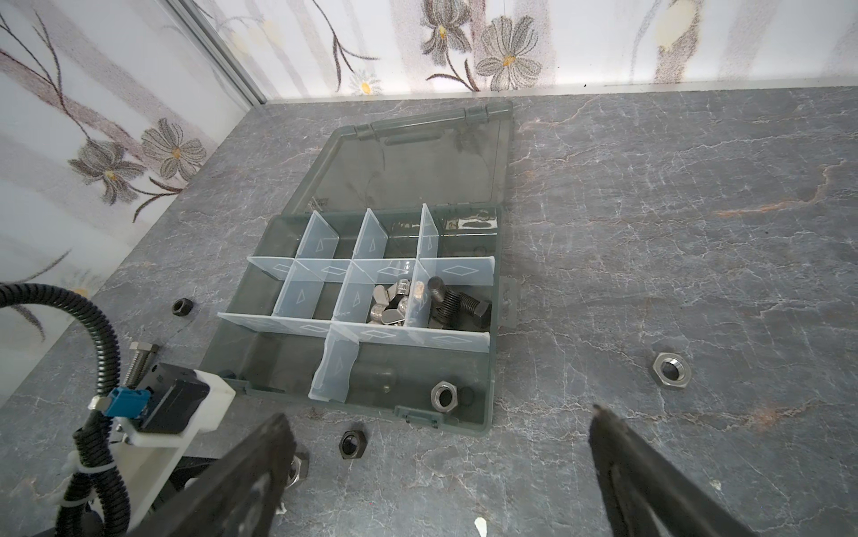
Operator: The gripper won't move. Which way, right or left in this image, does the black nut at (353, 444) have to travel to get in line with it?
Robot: right
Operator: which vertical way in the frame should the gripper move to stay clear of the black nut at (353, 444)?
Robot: up
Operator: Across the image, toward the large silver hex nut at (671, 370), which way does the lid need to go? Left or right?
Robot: right
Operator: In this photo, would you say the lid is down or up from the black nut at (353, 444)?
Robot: up
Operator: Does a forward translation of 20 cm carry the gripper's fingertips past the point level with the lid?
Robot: nope
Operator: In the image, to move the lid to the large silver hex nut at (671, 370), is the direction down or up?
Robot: down
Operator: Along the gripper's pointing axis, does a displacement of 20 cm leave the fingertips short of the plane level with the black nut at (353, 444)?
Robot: nope
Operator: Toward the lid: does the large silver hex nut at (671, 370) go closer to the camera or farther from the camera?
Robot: farther
